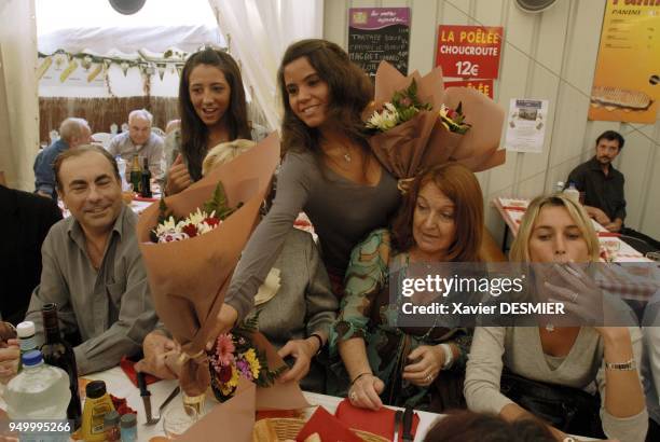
point column 610, row 319 z-depth - 1.41 m
the black handbag seen at column 555, row 404 z-depth - 1.49 m
the glass bottle seen at column 60, row 358 z-depth - 1.38 m
the bouquet wrapped in brown paper seen at column 204, row 254 z-depth - 1.09 m
point column 220, row 246 z-depth - 1.11 m
point column 441, row 148 z-depth - 1.82 m
further back: the red paper napkin seen at column 133, row 374 or point column 54, row 297 - point column 54, row 297
